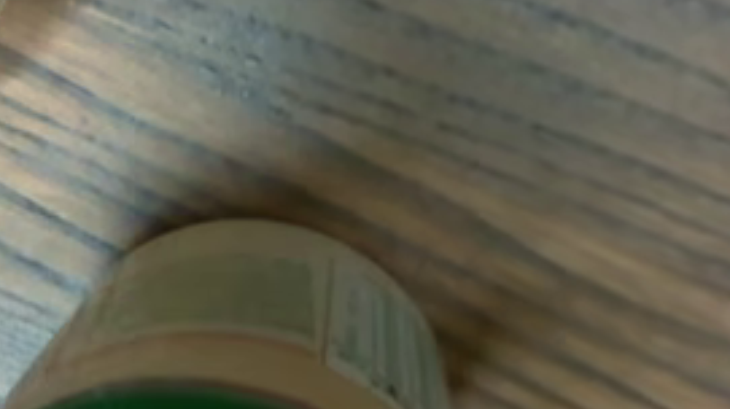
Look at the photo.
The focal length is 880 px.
1. Depth of the surface at x=451, y=305 from the viewer?
About 151 mm.
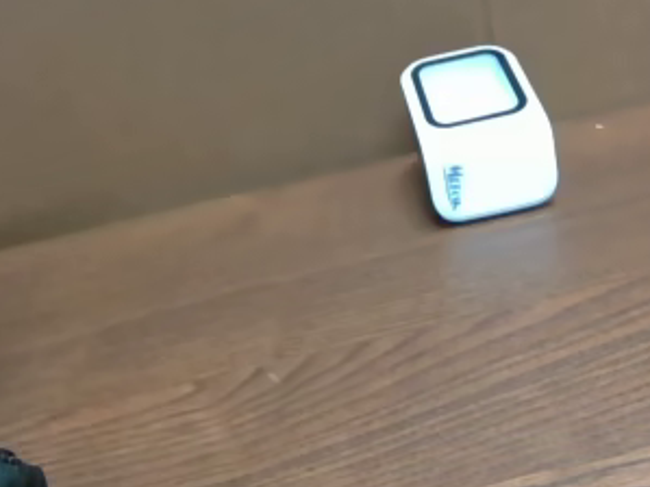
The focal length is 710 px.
2. Depth of the surface at x=83, y=92 from the viewer?
About 604 mm.
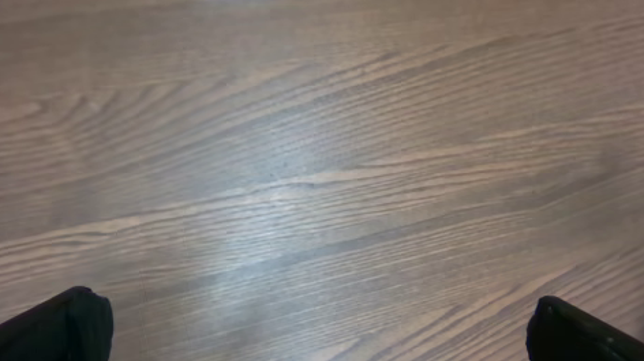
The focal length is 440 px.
3. Depth of the surface at x=321, y=164 from the viewer?
About 456 mm.
